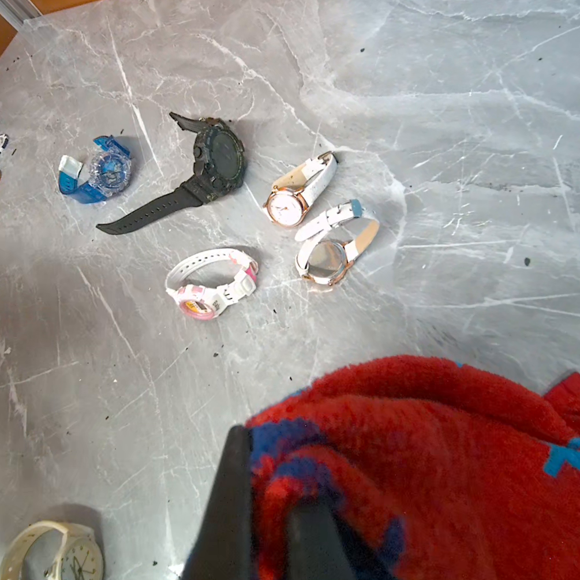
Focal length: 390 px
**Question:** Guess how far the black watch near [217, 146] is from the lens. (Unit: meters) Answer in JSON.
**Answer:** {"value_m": 0.31}

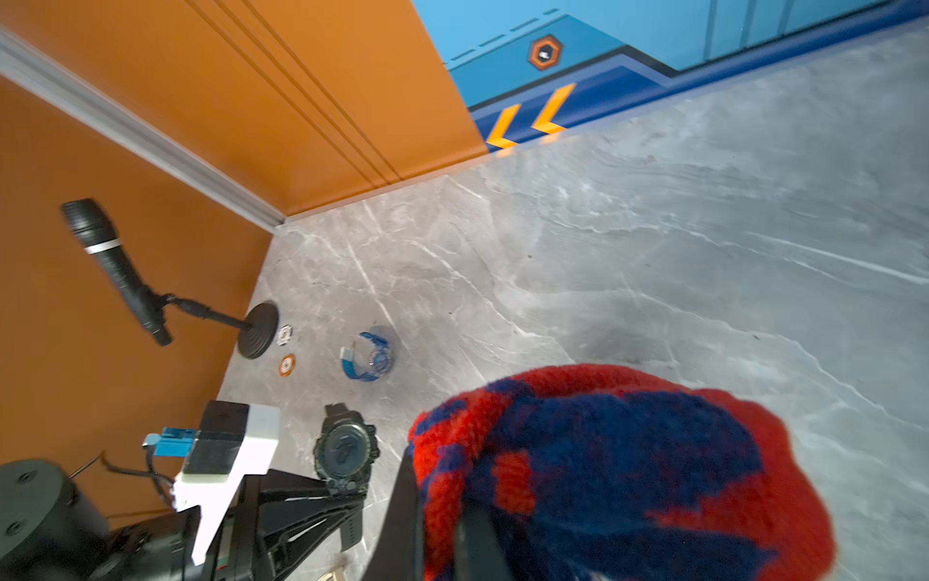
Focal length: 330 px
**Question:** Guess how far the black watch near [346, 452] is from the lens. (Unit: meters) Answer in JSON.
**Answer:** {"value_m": 0.28}

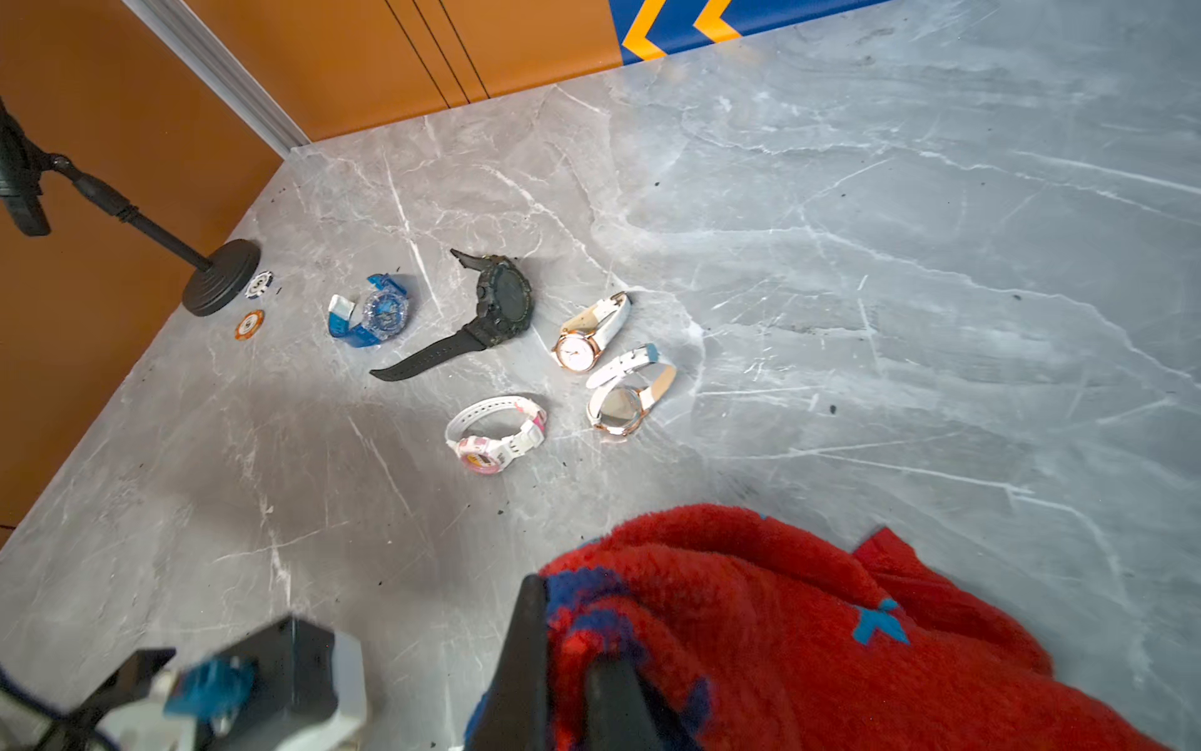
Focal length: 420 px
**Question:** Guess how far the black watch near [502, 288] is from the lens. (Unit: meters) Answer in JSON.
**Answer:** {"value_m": 0.31}

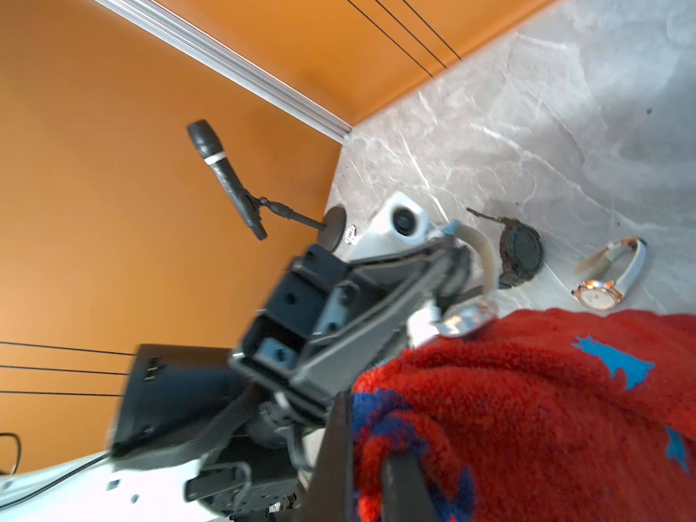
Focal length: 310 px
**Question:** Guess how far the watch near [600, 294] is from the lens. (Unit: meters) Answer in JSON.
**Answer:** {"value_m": 0.26}

